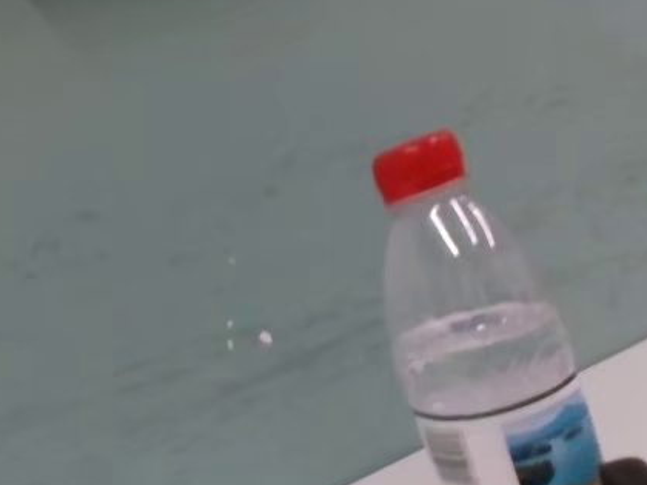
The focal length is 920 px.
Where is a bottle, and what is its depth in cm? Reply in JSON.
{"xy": [482, 356], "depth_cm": 33.4}
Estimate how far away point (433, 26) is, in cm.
66.5
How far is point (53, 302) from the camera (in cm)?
57.7
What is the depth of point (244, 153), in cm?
61.8
